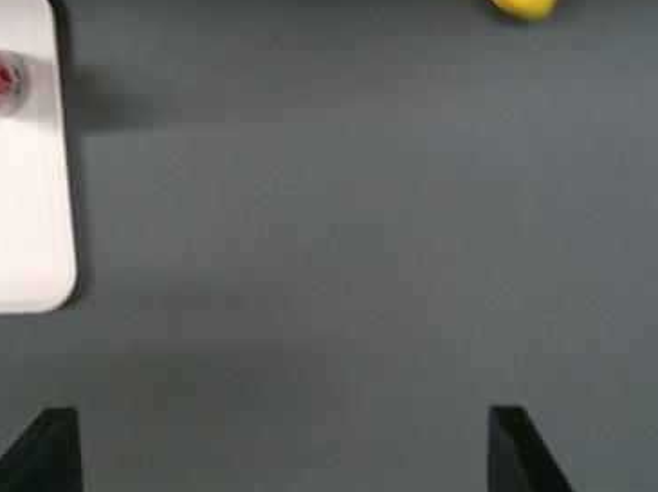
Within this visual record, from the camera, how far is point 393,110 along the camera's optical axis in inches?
21.09

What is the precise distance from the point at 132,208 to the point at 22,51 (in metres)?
0.15

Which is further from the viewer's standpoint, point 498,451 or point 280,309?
point 280,309

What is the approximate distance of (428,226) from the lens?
0.55 meters

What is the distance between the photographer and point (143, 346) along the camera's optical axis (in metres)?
0.58

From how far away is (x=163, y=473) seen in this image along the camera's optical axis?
0.60m

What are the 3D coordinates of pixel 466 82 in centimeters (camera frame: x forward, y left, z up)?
(52.9, -10.6, 12.7)

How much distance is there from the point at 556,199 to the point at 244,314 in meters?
0.26

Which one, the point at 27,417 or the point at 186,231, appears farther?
the point at 27,417

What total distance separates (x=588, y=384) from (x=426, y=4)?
0.33 m

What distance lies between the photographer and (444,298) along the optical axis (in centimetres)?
56.2

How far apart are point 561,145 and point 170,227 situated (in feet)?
1.04

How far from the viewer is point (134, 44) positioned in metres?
0.53

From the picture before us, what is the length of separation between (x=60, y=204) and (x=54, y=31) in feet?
0.46

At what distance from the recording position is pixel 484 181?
54.3 centimetres

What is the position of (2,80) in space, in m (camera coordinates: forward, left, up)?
(0.503, 0.243, 0.123)

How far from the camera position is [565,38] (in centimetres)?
52.0

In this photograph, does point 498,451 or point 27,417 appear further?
point 27,417

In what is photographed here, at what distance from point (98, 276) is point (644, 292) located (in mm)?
438

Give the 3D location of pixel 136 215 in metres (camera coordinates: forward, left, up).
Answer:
(0.560, 0.156, 0.025)

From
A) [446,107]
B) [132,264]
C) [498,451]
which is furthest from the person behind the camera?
[132,264]

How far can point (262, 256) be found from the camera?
0.56 metres

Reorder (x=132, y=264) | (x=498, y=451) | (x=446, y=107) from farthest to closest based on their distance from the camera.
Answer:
(x=132, y=264) → (x=446, y=107) → (x=498, y=451)
